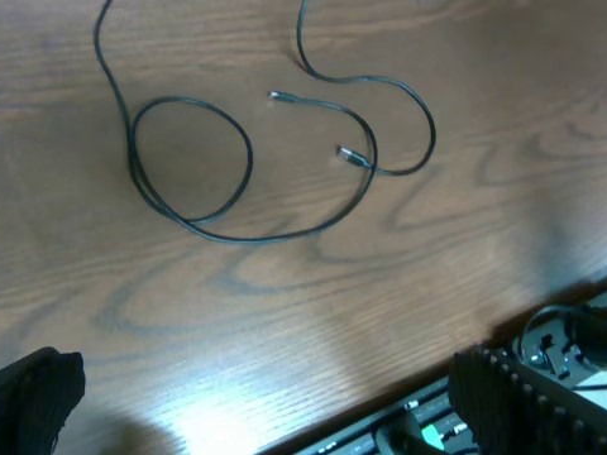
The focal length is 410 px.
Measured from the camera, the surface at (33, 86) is 0.38 m away.
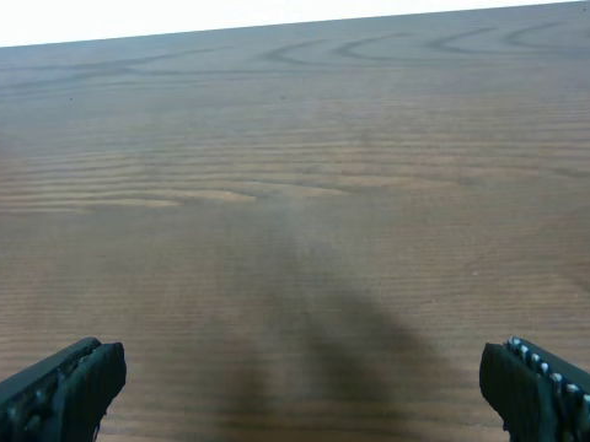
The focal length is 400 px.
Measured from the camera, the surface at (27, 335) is 0.25 m away.
